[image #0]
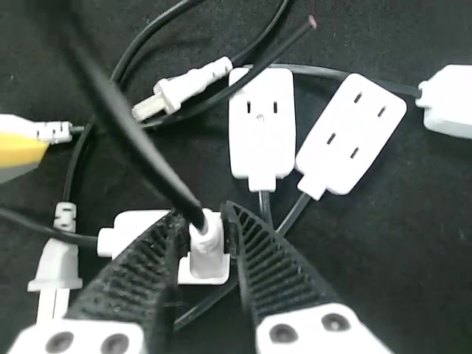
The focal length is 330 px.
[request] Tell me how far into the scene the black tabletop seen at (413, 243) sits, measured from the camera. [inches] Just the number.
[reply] 6.2
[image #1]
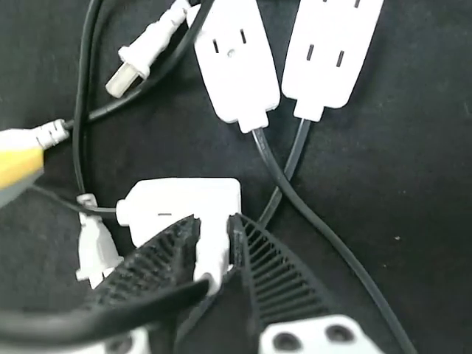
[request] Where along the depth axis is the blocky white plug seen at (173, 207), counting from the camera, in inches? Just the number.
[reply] 5.5
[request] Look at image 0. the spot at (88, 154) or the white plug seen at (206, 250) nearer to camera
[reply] white plug seen at (206, 250)
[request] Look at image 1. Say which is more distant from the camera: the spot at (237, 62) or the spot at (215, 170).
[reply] spot at (215, 170)
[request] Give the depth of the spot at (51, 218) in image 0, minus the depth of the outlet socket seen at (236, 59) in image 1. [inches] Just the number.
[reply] 1.0
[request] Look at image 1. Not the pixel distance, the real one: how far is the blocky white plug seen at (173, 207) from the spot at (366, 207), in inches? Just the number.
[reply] 3.4
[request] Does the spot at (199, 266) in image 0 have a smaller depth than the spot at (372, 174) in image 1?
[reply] Yes.
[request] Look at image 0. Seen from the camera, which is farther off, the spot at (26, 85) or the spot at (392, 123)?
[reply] spot at (26, 85)
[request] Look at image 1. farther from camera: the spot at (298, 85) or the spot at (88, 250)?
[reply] spot at (88, 250)
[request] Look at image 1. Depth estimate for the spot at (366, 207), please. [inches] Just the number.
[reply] 6.0
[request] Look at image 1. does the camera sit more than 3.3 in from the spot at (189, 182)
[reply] Yes.
